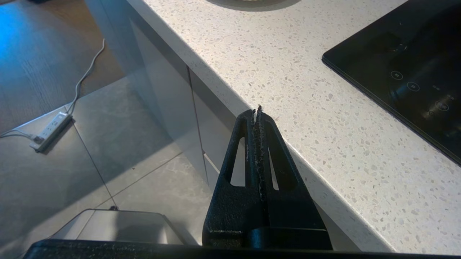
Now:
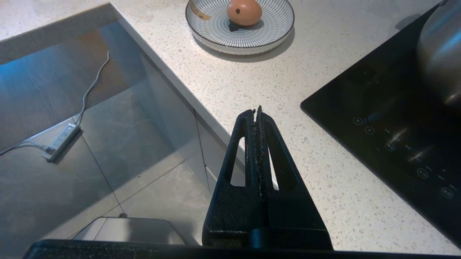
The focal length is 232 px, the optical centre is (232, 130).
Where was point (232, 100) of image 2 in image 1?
[236, 51]
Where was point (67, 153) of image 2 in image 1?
[57, 143]
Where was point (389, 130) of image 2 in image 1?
[439, 87]
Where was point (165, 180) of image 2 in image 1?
[161, 172]
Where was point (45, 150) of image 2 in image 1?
[33, 139]
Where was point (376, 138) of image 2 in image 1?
[422, 96]
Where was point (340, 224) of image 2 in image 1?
[384, 202]
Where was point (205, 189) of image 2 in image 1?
[203, 182]
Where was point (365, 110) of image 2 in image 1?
[404, 64]
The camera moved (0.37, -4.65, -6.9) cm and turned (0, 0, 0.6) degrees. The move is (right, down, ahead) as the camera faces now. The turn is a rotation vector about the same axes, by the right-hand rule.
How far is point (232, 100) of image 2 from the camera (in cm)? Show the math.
Same point in image 1: (236, 51)
Lens distortion: small
Corrected for the turn = (236, 51) rotated by (0, 0, -0.6) degrees = (235, 51)
Parallax in y = 51 − 100 = -49 px
Pixels from centre = 51 − 130 = -79 px
Depth = (focal length × move down − pixels from centre × move ahead) ÷ parallax = (232 × (-4.65) − (-79) × (-6.9)) ÷ (-49) = (-1078.8 − 545.1) ÷ (-49) = -1623.9 ÷ (-49) = 33.1 cm
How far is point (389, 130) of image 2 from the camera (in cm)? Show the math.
Same point in image 1: (439, 87)
Lens distortion: small
Corrected for the turn = (439, 87) rotated by (0, 0, -0.6) degrees = (439, 85)
Parallax in x = 439 − 389 = 50 px
Pixels from centre = 439 − 232 = 207 px
Depth = (focal length × move right − pixels from centre × move ahead) ÷ parallax = (232 × 0.37 − 207 × (-6.9)) ÷ 50 = (85.84 − (-1428.3)) ÷ 50 = 1514.14 ÷ 50 = 30.3 cm
